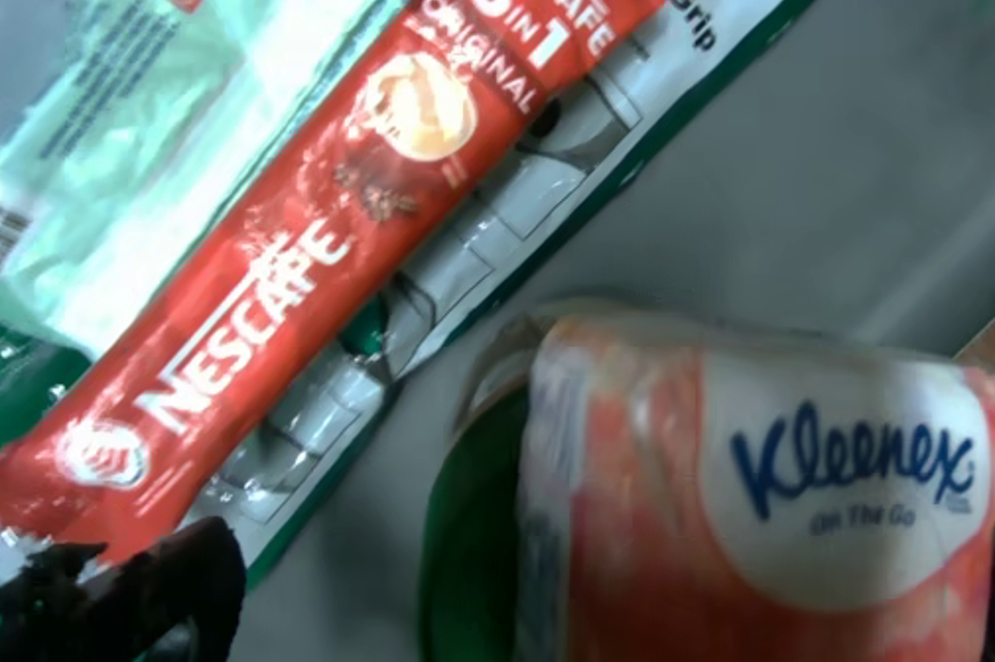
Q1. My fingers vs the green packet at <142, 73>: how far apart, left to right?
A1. 70 millimeters to the left.

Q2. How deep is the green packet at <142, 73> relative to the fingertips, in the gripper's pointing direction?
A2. 41 millimeters.

